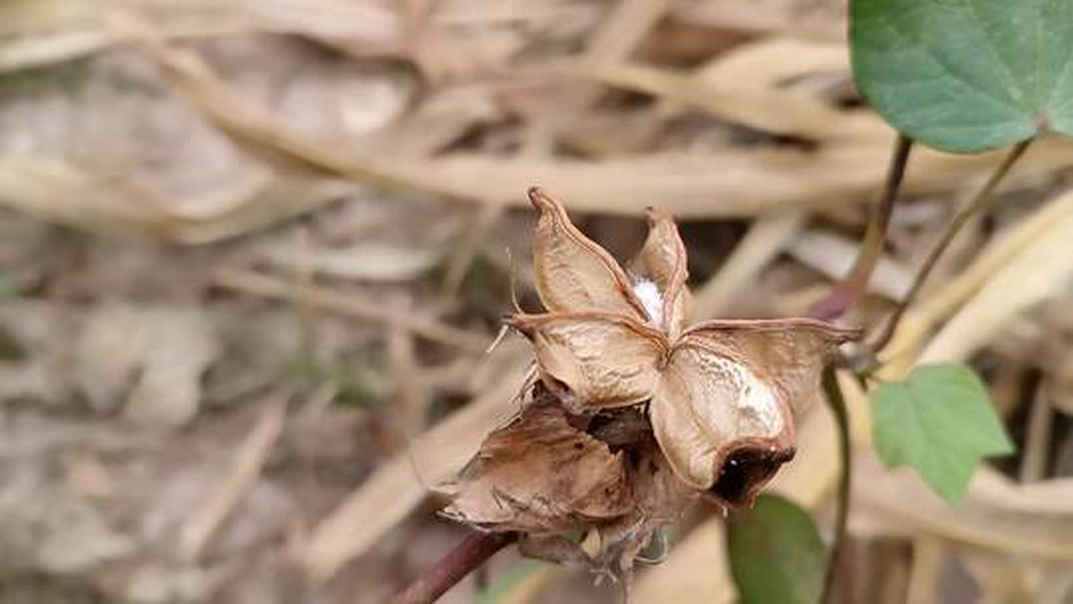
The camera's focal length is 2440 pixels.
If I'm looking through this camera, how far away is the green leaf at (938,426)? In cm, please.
about 39.2 centimeters

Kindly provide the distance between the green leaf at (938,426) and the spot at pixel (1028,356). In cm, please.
about 14.3 centimeters

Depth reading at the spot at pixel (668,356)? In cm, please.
about 32.6 centimeters

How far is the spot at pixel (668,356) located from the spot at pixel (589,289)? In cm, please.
about 1.4 centimeters

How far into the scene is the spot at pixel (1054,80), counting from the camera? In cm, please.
about 38.5 centimeters

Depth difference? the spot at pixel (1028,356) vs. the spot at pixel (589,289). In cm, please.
about 19.8 centimeters

